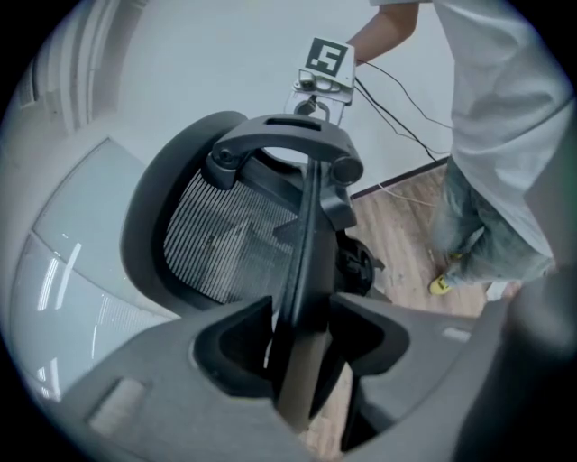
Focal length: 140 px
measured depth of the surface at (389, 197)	123.1 centimeters
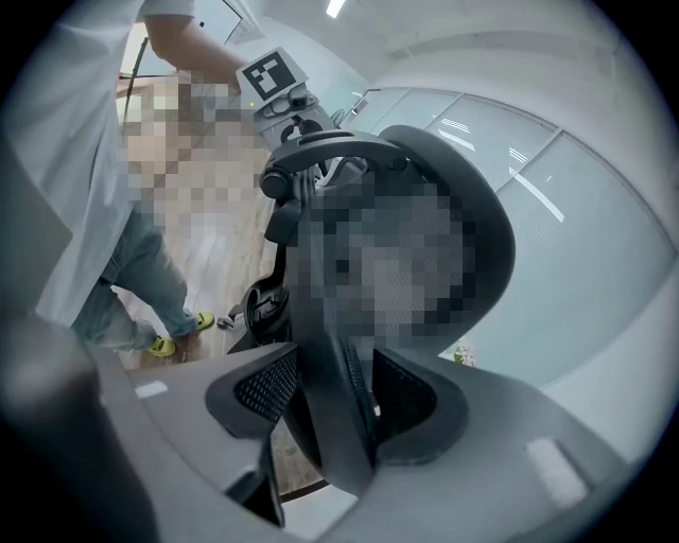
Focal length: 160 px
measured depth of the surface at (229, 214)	147.5 centimeters
